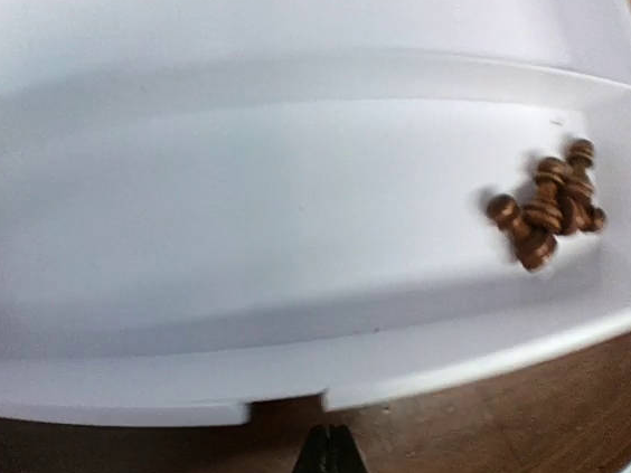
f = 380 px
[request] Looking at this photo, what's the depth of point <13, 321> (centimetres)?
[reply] 10.7
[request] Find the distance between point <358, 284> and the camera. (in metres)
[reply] 0.122
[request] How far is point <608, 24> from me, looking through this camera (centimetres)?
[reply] 11.4
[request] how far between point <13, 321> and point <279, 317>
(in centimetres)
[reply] 10.2
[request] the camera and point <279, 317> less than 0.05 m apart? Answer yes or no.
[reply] No.
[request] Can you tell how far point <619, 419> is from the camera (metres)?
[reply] 0.142
